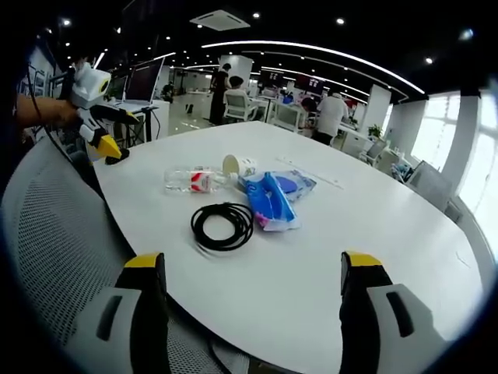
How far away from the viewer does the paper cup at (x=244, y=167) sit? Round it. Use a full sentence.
Relative to the camera, the paper cup at (x=244, y=167) sits at a depth of 43 cm.
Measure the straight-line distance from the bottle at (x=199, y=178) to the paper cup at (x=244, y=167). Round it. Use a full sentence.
The Euclidean distance from the bottle at (x=199, y=178) to the paper cup at (x=244, y=167) measures 12 cm.
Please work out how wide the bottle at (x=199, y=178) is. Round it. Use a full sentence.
The physical width of the bottle at (x=199, y=178) comes out to 6 cm.
